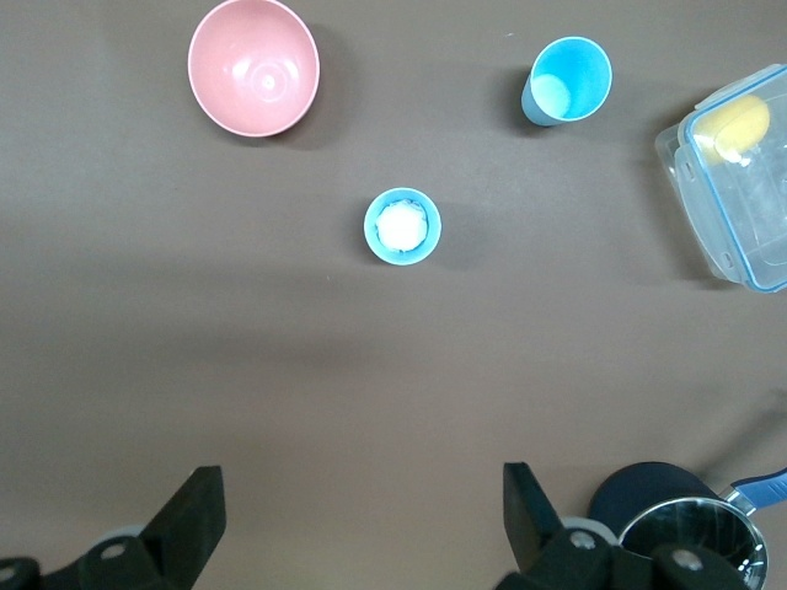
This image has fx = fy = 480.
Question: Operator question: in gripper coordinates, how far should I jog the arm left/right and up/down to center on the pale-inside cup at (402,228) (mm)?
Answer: right by 21 millimeters, up by 93 millimeters

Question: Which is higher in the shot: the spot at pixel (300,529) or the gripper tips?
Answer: the gripper tips

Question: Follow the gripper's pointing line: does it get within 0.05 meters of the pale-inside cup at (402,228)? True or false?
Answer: false

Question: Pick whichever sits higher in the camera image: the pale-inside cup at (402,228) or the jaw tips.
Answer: the pale-inside cup at (402,228)

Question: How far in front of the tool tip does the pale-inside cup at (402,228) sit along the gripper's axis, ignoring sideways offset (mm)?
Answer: 373 millimeters

